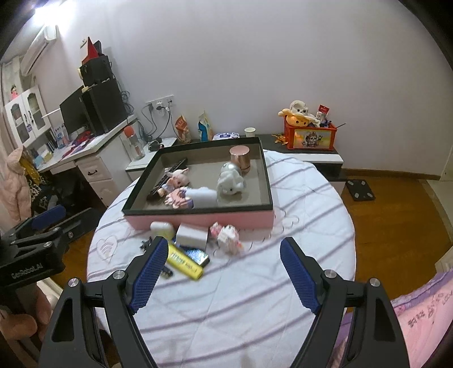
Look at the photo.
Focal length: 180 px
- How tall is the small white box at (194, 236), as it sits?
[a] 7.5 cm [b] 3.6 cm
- [b] 3.6 cm
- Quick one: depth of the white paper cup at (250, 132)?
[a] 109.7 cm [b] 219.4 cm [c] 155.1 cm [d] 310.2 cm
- [a] 109.7 cm
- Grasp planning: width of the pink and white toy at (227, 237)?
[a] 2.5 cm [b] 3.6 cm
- [b] 3.6 cm
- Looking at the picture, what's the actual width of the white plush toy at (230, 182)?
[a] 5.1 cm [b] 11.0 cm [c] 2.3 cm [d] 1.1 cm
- [a] 5.1 cm
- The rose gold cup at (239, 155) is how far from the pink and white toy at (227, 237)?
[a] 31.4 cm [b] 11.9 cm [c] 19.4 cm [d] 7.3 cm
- [c] 19.4 cm
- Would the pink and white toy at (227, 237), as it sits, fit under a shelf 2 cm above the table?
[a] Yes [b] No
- [b] No
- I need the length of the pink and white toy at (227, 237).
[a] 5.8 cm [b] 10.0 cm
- [a] 5.8 cm
